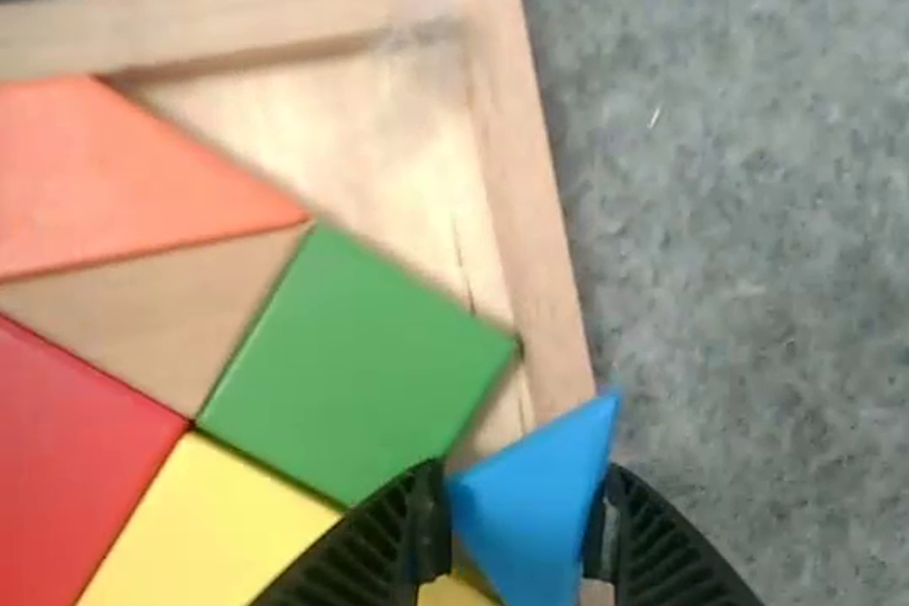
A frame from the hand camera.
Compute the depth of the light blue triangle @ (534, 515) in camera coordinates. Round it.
12 centimetres.
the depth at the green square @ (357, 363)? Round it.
14 centimetres.
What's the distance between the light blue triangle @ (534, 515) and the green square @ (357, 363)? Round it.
4 centimetres.
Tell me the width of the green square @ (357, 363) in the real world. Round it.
4 centimetres.
